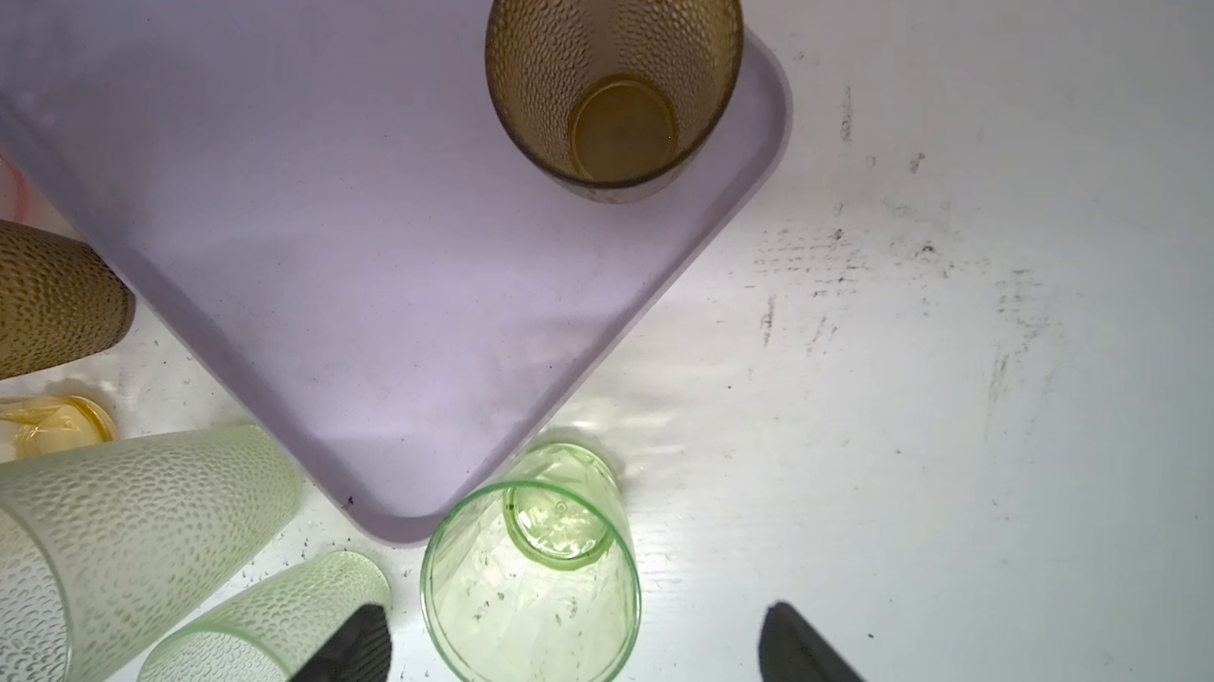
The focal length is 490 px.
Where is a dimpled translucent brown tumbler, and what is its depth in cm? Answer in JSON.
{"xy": [614, 31], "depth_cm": 18.3}
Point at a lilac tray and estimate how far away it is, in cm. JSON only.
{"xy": [225, 79], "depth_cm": 23.7}
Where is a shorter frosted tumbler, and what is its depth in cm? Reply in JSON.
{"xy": [221, 666], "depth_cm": 17.8}
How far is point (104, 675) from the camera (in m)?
0.155
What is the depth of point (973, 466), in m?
0.212
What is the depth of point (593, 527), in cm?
23.4
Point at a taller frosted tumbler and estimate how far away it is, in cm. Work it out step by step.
Pixel: (46, 559)
Edge pixels: (63, 452), (109, 675)
Size in the image = sqrt((109 - 63)**2 + (675 - 452)**2) = 228 px
Physical size ~ 6.9 cm
Depth = focal length * physical size / size in the image = 490 * 6.9 / 228 = 14.8 cm
